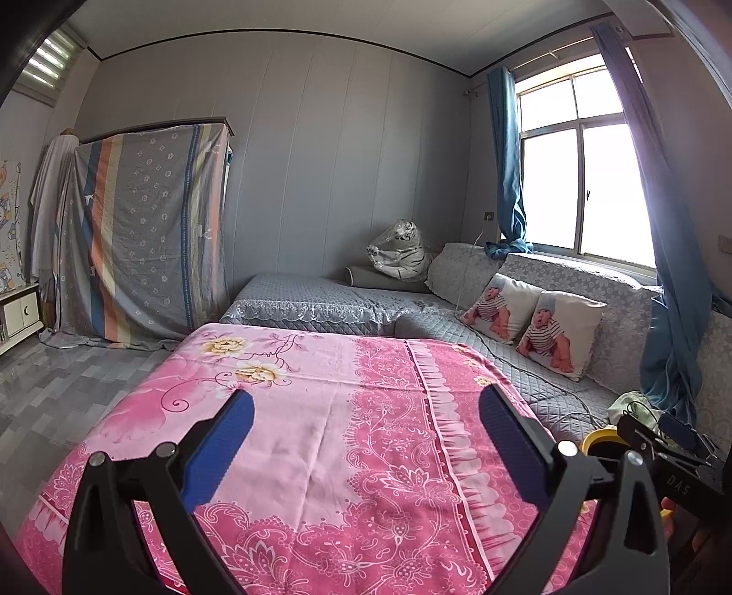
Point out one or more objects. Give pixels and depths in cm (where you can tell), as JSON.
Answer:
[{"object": "window", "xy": [590, 183]}, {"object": "toy tiger", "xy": [403, 256], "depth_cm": 234.8}, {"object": "pink flowered sheet", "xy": [320, 435], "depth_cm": 35.8}]

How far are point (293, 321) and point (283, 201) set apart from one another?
1.26 meters

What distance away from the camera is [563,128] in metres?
1.45

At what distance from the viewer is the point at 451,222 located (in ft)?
8.71

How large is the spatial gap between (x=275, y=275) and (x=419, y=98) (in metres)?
2.26

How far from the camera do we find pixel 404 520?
0.742ft

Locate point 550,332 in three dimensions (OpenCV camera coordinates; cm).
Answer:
(82.3, 9.4, 106.3)

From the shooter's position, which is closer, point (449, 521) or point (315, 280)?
point (449, 521)

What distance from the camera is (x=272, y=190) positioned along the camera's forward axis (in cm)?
214.6

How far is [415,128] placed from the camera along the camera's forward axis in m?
2.30

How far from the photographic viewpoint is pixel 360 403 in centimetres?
43.9

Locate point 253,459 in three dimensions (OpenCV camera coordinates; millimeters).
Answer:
(-136, 179, 286)

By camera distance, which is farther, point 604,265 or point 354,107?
point 354,107

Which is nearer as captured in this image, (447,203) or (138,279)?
(138,279)

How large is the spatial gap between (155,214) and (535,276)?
8.192ft

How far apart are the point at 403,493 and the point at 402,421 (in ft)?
0.50

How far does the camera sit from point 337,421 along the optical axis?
15.39 inches

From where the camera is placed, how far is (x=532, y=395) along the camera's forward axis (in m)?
0.76
